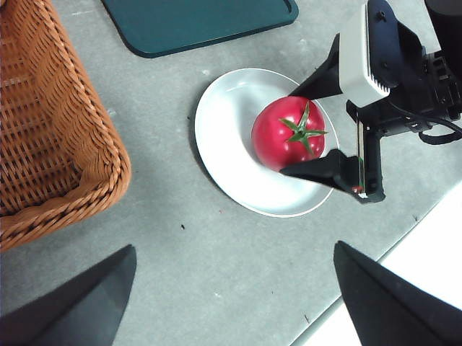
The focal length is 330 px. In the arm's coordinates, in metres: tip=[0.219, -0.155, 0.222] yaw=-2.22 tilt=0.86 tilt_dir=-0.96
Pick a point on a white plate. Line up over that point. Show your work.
White plate: at (224, 130)
Going straight down, the gripper lands at: (162, 299)
Gap right in the image ≈ 0.051 m
Gap up in the image ≈ 0.183 m
Image right, in the arm's axes = (cos(yaw), sin(yaw)) = (cos(-2.22), sin(-2.22)) = (-0.605, -0.797)
Image up, in the arm's axes = (-sin(yaw), cos(yaw)) = (0.797, -0.605)
Move = gap right × image right + gap up × image up = 0.051 × (-0.605, -0.797) + 0.183 × (0.797, -0.605) = (0.115, -0.151) m
New position = tip + move = (0.219, -0.155) + (0.115, -0.151) = (0.334, -0.306) m
Distance to move = √(0.115² + (-0.151)²) = 0.190 m
Lined up before moving (within 0.02 m)? 0.190 ≥ 0.02, so no
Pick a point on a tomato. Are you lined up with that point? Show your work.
Tomato: at (289, 134)
Going straight down, the gripper lands at: (162, 299)
Gap right in the image ≈ 0.104 m
Gap up in the image ≈ 0.154 m
Image right, in the arm's axes = (cos(yaw), sin(yaw)) = (cos(-2.22), sin(-2.22)) = (-0.605, -0.797)
Image up, in the arm's axes = (-sin(yaw), cos(yaw)) = (0.797, -0.605)
Move = gap right × image right + gap up × image up = 0.104 × (-0.605, -0.797) + 0.154 × (0.797, -0.605) = (0.060, -0.176) m
New position = tip + move = (0.219, -0.155) + (0.060, -0.176) = (0.279, -0.331) m
Distance to move = √(0.060² + (-0.176)²) = 0.186 m
Lined up (within 0.02 m)? 0.186 ≥ 0.02, so no
